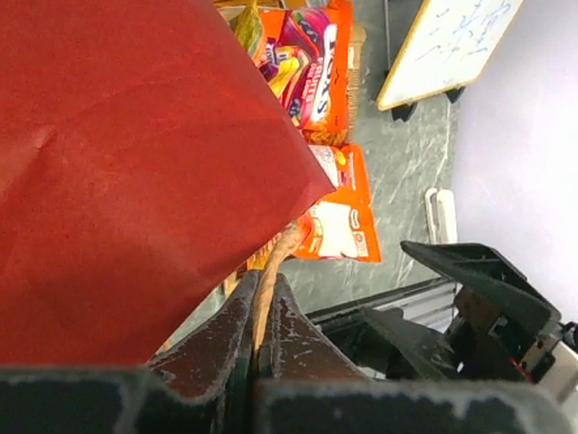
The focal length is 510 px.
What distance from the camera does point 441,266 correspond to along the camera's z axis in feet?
1.277

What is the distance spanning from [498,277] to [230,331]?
35.2cm

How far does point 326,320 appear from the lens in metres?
0.690

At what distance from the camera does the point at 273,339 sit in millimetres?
93

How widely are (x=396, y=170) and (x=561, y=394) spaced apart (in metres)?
0.475

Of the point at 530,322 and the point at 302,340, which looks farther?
the point at 530,322

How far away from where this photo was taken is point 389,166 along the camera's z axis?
0.746 m

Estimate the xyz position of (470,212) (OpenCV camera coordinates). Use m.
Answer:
(0.330, -0.008, 0.932)

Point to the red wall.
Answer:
(43, 123)

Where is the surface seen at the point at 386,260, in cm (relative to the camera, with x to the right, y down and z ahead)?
(14.9, 6.7, 78.2)

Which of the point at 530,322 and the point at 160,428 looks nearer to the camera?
the point at 160,428

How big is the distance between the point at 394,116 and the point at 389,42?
3.99 inches

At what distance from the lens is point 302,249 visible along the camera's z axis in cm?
50.2

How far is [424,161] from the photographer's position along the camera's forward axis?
2.684ft

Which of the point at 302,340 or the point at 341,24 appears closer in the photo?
the point at 302,340

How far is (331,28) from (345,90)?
3.04 inches

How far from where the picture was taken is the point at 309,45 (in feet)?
1.538

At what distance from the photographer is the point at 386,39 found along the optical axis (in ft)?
2.285
